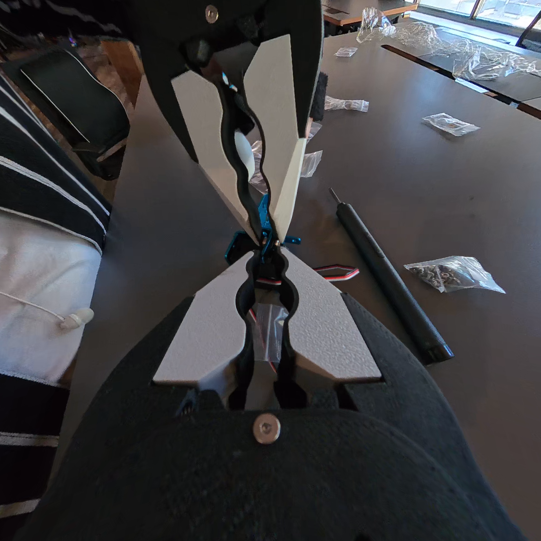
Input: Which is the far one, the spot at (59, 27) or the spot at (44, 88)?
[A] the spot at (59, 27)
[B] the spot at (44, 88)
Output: B
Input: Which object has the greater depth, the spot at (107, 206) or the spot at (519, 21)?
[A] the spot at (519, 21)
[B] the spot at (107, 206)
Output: A
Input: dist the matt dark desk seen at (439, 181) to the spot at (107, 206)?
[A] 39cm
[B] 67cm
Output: A
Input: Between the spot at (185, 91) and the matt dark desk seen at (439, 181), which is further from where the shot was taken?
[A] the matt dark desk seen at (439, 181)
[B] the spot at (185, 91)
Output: A
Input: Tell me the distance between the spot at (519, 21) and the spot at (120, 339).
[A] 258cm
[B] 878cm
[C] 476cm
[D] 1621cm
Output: C
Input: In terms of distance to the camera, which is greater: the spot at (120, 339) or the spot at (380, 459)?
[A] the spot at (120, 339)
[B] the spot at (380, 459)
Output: A
